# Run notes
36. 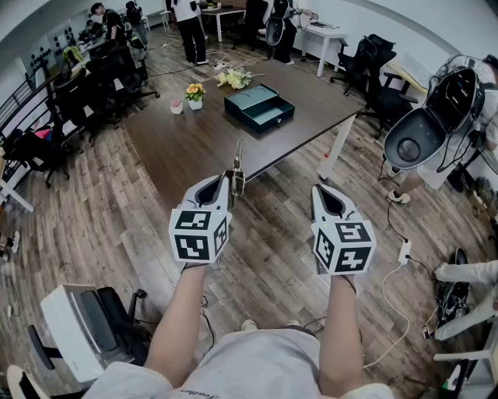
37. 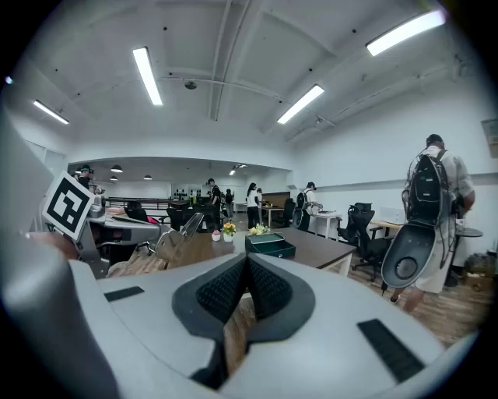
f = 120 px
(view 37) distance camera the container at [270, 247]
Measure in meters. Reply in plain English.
0.73 m from the camera.

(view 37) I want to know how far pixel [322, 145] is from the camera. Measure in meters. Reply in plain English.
Approximately 2.73 m.

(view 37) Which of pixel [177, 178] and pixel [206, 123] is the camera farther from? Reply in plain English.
Pixel [177, 178] lies farther out.

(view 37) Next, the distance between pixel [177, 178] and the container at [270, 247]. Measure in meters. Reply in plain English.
I'd say 4.70 m.

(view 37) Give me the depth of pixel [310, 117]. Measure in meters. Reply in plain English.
It's 2.53 m away.

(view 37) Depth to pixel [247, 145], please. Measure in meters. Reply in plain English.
3.26 m.

